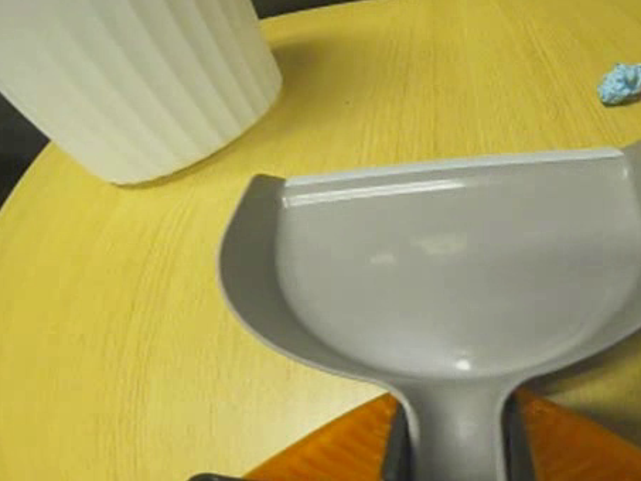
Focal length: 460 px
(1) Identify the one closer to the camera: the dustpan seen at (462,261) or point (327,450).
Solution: point (327,450)
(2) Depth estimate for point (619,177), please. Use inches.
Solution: approximately 6.5 in
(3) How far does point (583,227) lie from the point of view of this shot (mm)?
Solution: approximately 162 mm
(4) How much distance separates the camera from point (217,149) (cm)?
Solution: approximately 28.4 cm
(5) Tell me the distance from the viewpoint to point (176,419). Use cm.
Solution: approximately 17.5 cm
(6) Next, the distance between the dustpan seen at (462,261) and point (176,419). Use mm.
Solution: approximately 146 mm
